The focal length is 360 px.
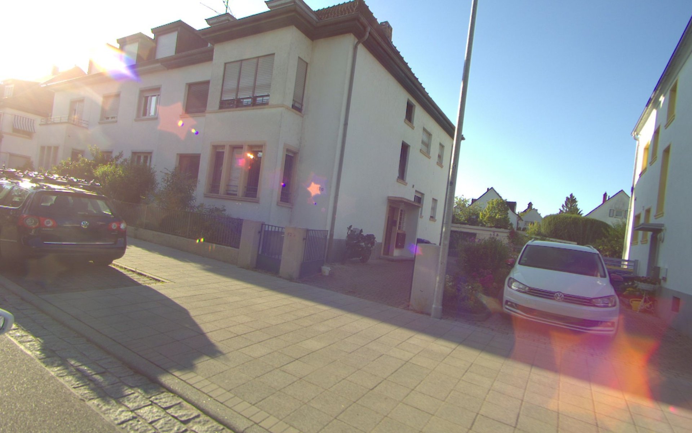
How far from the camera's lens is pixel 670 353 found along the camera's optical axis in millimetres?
6120

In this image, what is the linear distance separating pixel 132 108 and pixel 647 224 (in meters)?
23.5

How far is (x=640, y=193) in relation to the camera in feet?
49.2

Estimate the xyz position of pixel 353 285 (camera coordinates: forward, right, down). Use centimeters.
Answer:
(857, 15, 137)

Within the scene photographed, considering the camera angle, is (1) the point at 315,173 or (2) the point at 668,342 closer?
(2) the point at 668,342

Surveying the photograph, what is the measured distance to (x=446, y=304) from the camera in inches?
279

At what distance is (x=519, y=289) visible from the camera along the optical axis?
258 inches

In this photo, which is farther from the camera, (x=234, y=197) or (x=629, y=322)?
(x=234, y=197)

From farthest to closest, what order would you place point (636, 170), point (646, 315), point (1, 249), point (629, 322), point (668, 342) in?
point (636, 170), point (646, 315), point (629, 322), point (668, 342), point (1, 249)

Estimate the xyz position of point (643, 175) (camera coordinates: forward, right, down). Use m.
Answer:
(14.97, 12.44, -2.03)

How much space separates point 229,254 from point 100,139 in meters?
15.8

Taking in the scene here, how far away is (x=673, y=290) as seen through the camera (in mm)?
9094

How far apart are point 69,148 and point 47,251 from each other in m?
18.2

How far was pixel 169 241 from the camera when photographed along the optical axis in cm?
1068

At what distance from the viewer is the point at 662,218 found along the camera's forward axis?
10.9 metres

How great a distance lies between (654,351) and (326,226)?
8.23 m

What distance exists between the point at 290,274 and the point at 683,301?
906 cm

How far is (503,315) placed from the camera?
22.6 ft

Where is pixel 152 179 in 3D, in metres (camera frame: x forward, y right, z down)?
(14.02, -7.67, -1.77)

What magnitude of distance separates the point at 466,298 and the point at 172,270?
20.0 feet

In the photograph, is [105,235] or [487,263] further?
[487,263]

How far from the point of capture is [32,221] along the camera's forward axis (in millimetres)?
5620

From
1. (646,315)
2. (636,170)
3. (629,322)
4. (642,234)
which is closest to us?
(629,322)
